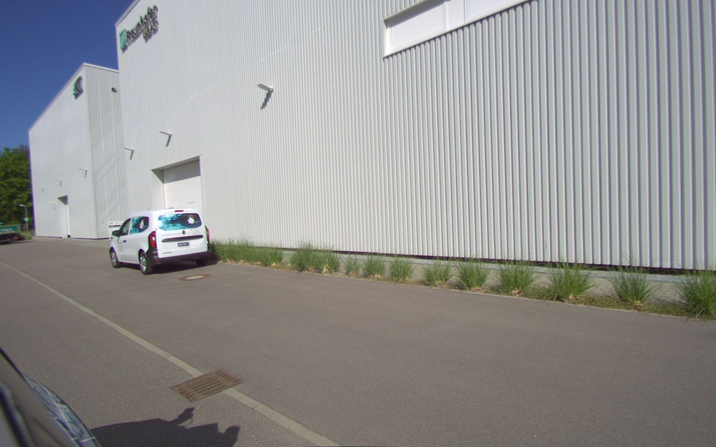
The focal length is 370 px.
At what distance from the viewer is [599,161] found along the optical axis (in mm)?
7136

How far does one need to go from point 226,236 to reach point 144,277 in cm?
638

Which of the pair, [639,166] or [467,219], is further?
[467,219]

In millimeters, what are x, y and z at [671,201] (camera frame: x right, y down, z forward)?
(5552, -357, 6477)

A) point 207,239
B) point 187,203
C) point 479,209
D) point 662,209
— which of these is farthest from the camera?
point 187,203

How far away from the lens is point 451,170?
9.19 meters

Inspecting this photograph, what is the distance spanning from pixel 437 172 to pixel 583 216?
11.1ft

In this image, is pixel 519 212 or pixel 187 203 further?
pixel 187 203

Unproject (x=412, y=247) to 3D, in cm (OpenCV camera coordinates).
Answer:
(161, 67, 1007)

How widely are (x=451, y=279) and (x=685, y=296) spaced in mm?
3329

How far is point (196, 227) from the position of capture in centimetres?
1094

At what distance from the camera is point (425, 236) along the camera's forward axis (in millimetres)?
9761

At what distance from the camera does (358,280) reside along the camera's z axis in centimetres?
798

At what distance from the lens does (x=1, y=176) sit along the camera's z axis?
6045 centimetres

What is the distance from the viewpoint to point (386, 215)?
10606 millimetres

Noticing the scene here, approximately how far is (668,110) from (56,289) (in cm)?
1352

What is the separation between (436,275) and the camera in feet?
22.5

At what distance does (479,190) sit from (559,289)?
366 centimetres

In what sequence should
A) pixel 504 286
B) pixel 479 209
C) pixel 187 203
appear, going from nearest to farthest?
1. pixel 504 286
2. pixel 479 209
3. pixel 187 203

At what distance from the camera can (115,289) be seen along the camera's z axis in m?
8.66

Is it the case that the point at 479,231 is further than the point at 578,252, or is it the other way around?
the point at 479,231

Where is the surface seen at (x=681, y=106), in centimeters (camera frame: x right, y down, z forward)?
(559, -192, 632)

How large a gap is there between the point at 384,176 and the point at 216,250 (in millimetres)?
6130
